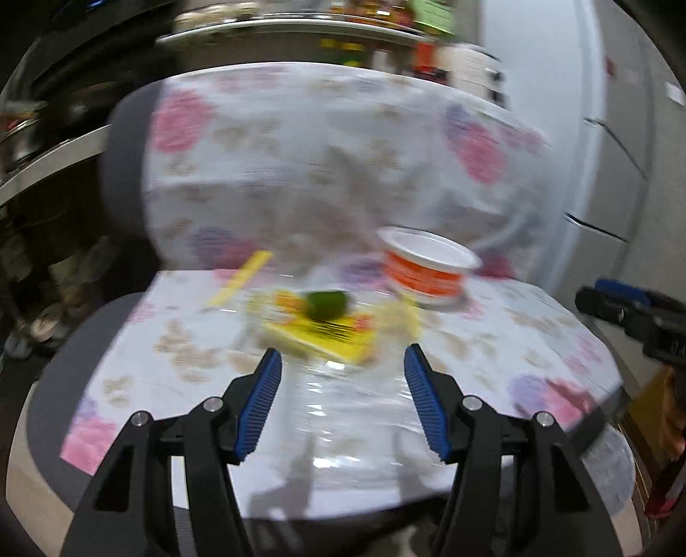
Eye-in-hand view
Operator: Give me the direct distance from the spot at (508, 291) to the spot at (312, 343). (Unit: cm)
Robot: 39.0 centimeters
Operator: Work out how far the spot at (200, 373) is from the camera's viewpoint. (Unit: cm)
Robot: 23.3 centimeters
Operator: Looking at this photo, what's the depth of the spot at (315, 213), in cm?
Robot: 36.3 centimeters
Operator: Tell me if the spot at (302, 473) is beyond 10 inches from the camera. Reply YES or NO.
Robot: NO
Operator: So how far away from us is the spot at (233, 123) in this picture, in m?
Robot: 0.291 meters
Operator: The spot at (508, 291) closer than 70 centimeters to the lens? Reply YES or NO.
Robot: YES
